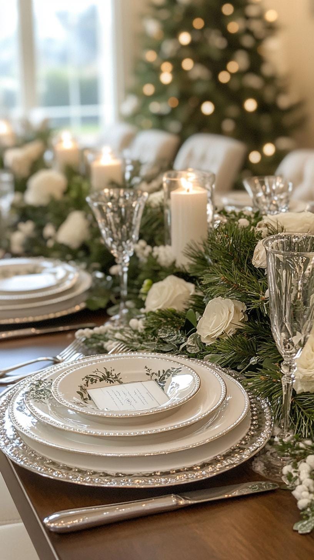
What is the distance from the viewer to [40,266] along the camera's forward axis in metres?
1.39

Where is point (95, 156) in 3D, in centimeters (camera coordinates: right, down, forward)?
(-17, -34, 174)

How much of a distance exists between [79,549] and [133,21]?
5661mm

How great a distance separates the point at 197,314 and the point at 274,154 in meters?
3.77

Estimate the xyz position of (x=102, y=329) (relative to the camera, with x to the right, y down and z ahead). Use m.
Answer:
(-0.09, 0.08, 1.00)

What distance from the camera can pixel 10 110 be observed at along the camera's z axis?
5629 mm

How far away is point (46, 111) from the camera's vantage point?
5746 millimetres

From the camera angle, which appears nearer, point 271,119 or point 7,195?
point 7,195

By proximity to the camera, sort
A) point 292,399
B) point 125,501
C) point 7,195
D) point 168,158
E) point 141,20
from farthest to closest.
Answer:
point 141,20 > point 168,158 > point 7,195 > point 292,399 > point 125,501

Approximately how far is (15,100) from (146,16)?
4.79 ft

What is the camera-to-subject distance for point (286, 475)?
2.02 ft

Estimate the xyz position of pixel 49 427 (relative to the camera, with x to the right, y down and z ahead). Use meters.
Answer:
(-0.11, 0.15, 0.66)

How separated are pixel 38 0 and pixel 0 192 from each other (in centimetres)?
421

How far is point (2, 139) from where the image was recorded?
3.04 metres

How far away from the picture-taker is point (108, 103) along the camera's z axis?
5926 mm

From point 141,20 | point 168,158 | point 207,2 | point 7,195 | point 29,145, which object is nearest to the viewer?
point 7,195

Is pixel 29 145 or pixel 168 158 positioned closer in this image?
pixel 29 145

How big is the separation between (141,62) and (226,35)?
29.1 inches

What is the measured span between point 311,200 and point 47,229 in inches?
43.9

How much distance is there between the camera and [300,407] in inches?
27.4

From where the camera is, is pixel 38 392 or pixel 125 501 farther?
pixel 38 392

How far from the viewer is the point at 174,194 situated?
3.50ft

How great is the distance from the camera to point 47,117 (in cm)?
447
